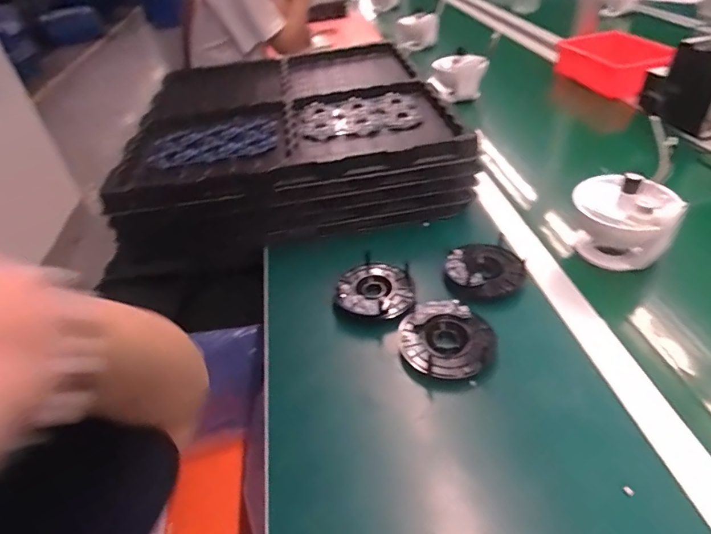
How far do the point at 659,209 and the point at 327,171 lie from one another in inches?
16.53

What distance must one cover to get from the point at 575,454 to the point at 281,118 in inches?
25.87

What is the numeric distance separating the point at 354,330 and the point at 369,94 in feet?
1.685

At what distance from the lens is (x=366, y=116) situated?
78.9cm

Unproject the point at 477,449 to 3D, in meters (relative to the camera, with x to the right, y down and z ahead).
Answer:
(0.114, 0.170, 0.418)

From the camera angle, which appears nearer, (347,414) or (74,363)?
(74,363)

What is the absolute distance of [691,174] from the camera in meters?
0.902

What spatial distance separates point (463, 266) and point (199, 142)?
496 mm

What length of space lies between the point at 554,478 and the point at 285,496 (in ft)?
0.781

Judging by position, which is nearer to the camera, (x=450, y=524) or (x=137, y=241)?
(x=450, y=524)

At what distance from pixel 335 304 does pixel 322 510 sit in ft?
0.763

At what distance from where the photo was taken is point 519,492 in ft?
1.270

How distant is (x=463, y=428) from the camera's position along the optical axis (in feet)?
1.427

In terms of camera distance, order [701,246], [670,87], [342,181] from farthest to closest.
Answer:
[701,246] → [670,87] → [342,181]

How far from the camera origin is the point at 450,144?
2.099 ft

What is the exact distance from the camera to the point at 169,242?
2.171 ft

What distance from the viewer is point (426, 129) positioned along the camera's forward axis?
740 mm

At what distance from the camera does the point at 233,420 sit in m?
0.839

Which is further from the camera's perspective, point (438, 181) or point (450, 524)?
point (438, 181)

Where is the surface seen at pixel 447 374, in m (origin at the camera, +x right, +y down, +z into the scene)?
(0.094, 0.110, 0.457)

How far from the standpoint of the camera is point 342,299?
539 millimetres

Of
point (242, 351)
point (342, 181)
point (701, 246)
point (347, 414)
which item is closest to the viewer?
point (347, 414)

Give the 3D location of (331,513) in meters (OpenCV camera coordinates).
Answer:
(-0.021, 0.213, 0.386)
